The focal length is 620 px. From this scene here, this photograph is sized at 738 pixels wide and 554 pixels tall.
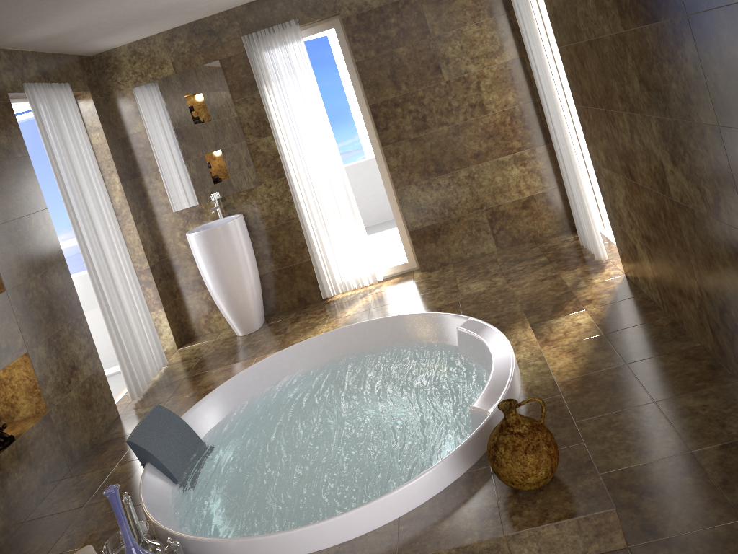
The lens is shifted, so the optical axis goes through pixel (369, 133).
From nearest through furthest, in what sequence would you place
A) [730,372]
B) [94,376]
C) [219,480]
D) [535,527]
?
[535,527] < [730,372] < [219,480] < [94,376]

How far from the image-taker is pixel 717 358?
260 centimetres

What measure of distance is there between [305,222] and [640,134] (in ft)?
9.81

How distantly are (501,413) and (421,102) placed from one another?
2892 mm

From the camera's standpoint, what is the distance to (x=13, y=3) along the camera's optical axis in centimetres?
322

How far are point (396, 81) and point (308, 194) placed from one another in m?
1.16

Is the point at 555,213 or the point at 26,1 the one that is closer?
the point at 26,1

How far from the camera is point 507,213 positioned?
498cm

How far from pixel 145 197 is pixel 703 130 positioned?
14.3 ft

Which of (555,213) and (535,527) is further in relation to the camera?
(555,213)

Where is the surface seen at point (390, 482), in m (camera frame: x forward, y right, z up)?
(2.34, 0.08, -1.31)

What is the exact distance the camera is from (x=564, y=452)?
7.00 ft

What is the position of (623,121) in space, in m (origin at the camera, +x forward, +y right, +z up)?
(2.87, 1.17, 0.06)

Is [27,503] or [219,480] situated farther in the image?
[27,503]

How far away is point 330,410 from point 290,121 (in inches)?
98.4

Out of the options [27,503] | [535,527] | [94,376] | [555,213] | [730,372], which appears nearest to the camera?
[535,527]

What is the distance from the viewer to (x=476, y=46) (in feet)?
16.0

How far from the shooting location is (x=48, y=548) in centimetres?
277

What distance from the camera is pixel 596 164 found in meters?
3.62

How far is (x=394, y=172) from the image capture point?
5017 millimetres

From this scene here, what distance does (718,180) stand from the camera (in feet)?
6.76

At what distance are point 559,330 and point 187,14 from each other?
3.39m

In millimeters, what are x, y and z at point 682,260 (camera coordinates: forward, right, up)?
(2652, 1336, -541)
